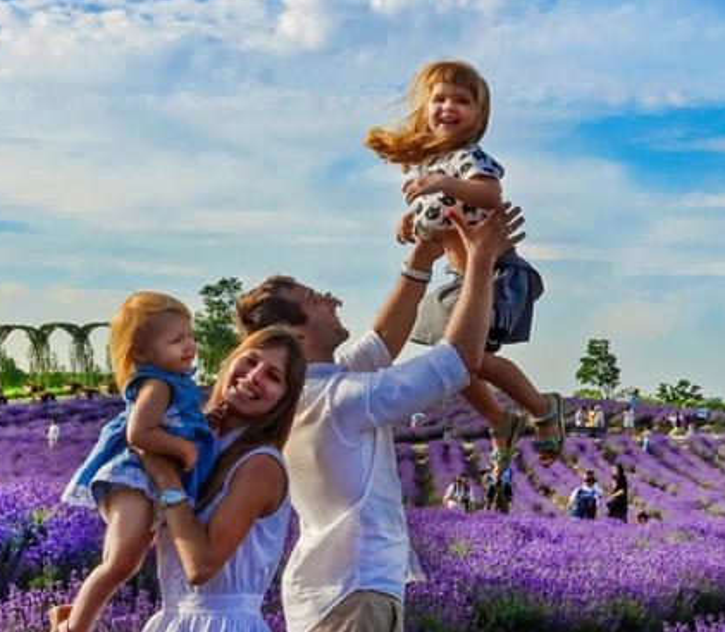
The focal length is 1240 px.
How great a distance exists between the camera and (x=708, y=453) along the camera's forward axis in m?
28.4

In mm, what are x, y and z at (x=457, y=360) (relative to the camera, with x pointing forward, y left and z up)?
(2780, -213, -100)

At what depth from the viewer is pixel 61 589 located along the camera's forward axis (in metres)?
5.89

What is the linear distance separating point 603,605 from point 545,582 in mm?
369

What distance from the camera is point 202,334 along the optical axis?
1599 inches

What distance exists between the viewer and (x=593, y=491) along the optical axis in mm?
16764

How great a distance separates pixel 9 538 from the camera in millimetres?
6973

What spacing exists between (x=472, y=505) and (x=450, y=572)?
465 inches

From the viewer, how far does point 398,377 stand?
112 inches

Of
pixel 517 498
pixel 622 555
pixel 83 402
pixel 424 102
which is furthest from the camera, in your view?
pixel 83 402

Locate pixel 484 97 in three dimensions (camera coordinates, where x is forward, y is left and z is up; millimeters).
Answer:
(3329, -331, 591)

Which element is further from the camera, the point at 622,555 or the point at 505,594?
the point at 622,555

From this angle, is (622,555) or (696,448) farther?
(696,448)

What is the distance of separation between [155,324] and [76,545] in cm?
483

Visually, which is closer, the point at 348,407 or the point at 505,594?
the point at 348,407

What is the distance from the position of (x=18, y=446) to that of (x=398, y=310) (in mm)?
20043

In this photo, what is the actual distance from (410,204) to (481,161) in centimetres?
21

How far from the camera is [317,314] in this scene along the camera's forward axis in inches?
118

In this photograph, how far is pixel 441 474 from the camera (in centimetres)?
2243

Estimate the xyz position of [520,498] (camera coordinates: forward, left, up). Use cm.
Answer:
(2127, -272, -313)

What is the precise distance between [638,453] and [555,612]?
21.4 metres

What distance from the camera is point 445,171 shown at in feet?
10.4

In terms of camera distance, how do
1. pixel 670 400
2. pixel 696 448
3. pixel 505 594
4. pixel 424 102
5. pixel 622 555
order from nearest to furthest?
pixel 424 102
pixel 505 594
pixel 622 555
pixel 696 448
pixel 670 400
